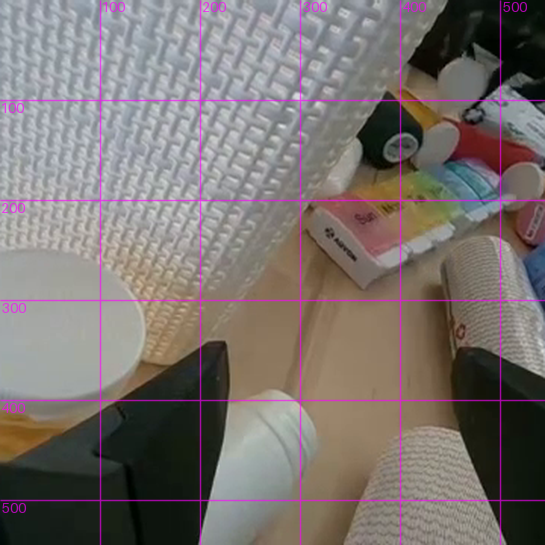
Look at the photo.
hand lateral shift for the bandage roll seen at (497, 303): right 9.8 centimeters
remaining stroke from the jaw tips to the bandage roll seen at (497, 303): 14.9 centimeters
